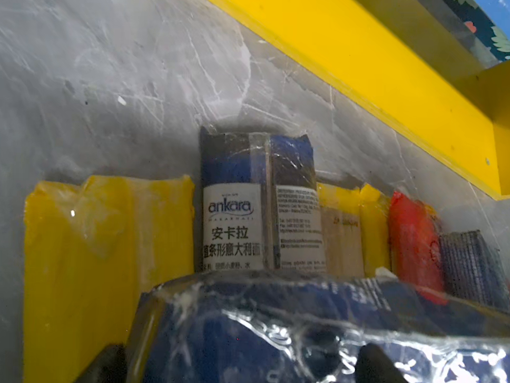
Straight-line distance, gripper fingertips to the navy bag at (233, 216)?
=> Straight-line range from the fingertips to the navy bag at (233, 216): 0.122 meters.
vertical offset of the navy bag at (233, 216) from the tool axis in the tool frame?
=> The up/down offset of the navy bag at (233, 216) from the tool axis, in the tool frame, is 0.035 meters down.
